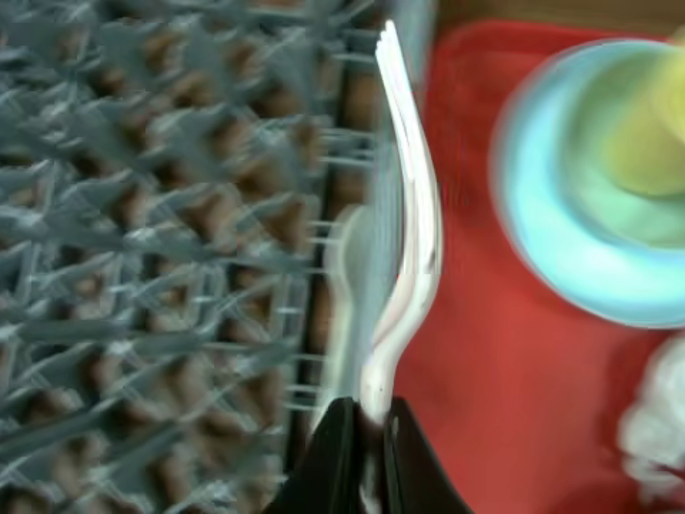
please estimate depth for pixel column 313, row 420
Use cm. 27.1 cm
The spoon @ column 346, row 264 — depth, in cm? 26.8 cm
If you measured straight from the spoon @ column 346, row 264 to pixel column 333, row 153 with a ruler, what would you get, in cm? 7.8 cm
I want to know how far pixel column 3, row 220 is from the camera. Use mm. 303 mm
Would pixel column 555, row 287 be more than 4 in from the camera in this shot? yep
